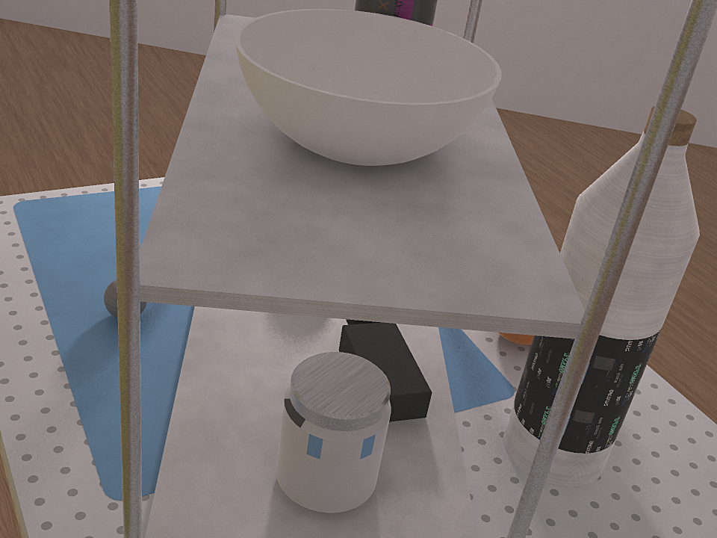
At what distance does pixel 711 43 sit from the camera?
343.7 centimetres

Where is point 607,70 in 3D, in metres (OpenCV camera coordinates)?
(1.047, -0.834, 3.554)

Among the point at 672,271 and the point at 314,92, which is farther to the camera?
the point at 672,271

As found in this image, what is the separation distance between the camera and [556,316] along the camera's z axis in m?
0.45

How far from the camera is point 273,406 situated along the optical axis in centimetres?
71.4

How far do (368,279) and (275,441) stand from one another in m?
0.27

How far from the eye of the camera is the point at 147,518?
2.012 feet

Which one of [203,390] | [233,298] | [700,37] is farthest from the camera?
[203,390]

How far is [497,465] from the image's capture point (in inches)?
27.76

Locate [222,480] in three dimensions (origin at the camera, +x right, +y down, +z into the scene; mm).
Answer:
(-103, 160, 639)

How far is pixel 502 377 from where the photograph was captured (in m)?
0.80

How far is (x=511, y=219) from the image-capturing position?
53.3 cm

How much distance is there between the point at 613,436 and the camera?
0.68 m

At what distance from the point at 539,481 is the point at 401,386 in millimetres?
222

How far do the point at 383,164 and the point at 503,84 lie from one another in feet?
10.61

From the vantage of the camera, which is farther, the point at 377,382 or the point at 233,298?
the point at 377,382

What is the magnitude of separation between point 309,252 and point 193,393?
29.4cm

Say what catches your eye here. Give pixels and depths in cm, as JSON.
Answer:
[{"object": "bottle", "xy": [624, 320], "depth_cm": 60.2}, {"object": "box", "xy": [393, 363], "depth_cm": 73.5}]
